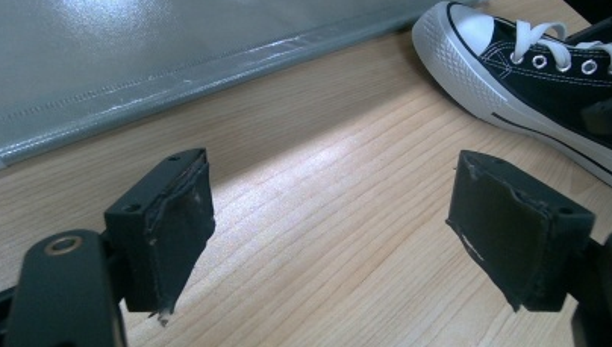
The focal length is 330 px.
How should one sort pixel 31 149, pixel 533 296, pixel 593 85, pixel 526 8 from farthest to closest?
1. pixel 526 8
2. pixel 593 85
3. pixel 31 149
4. pixel 533 296

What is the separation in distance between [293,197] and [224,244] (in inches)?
1.81

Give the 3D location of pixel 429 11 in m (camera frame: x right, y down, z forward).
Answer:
(0.098, -0.128, 0.257)

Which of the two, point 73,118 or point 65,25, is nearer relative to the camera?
point 73,118

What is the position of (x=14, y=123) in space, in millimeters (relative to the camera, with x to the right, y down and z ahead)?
(-143, -25, 163)

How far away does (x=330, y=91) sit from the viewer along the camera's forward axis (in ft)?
0.772

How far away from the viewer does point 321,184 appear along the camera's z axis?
0.198 metres

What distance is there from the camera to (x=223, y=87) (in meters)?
0.210

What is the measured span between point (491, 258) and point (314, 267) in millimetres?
101

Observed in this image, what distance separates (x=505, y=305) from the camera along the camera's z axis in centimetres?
19.4

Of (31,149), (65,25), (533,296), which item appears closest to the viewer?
(533,296)

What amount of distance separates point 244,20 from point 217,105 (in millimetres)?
81

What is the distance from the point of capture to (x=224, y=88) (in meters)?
0.211

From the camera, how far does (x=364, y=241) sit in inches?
7.41

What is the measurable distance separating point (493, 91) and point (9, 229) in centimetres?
30.0

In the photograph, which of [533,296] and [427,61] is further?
[427,61]

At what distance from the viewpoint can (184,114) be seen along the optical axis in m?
0.195

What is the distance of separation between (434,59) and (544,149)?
12.5 cm

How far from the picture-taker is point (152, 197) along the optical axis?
7.4 cm

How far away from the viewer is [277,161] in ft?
0.648

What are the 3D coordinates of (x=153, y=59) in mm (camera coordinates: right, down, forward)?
(-94, -70, 204)

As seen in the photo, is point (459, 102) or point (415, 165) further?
point (459, 102)

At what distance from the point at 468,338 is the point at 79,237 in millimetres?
192
